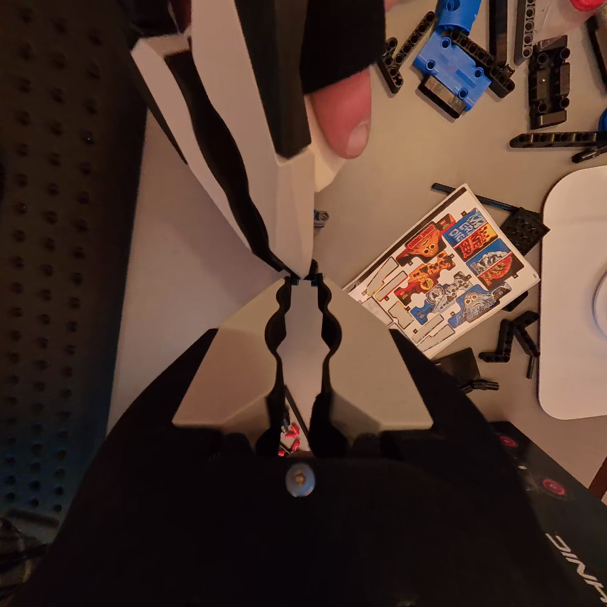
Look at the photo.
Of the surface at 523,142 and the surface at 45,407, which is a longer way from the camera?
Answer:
the surface at 45,407
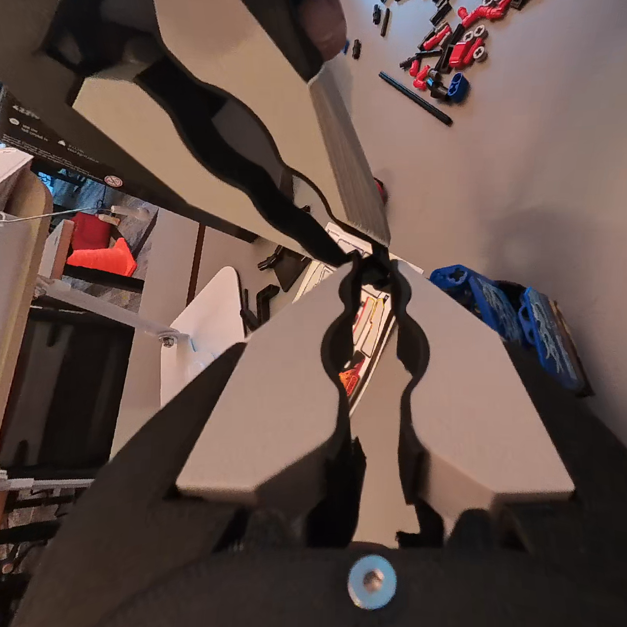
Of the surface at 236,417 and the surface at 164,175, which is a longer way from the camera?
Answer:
the surface at 164,175
